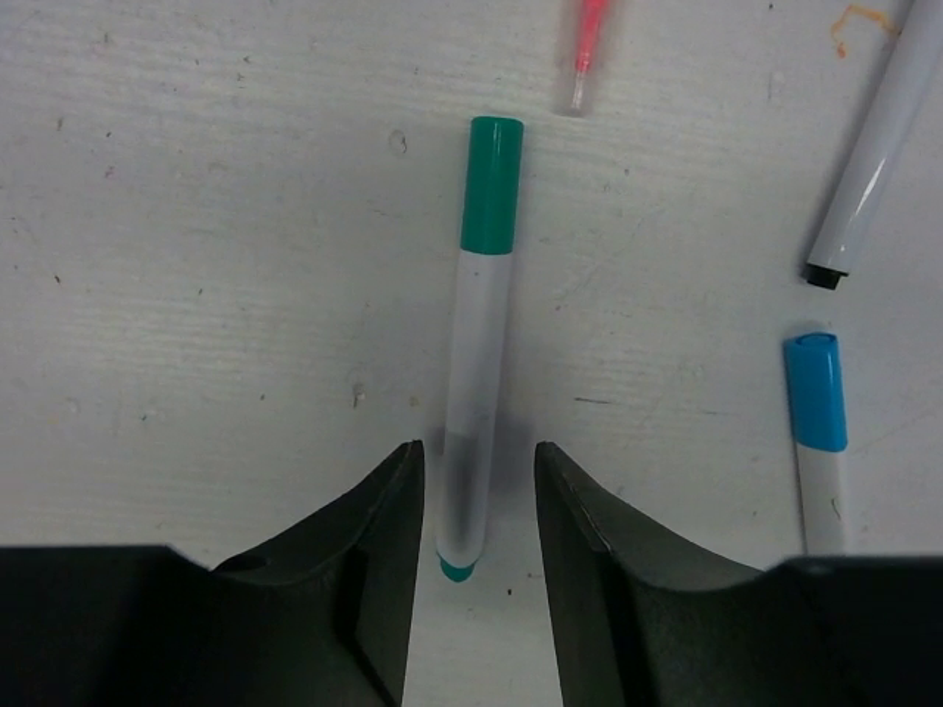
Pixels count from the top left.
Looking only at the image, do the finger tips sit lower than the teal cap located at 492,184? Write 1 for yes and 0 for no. 1.
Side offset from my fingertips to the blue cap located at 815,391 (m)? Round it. 0.09 m to the right.
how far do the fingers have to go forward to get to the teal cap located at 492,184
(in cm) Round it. 4 cm.
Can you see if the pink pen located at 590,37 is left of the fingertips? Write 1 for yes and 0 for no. 0
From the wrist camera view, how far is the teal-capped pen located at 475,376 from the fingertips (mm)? 15 mm.
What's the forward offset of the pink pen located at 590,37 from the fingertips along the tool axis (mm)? 56 mm.
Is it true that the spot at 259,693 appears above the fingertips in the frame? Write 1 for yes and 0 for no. 0.
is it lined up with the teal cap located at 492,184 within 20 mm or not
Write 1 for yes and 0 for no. 0
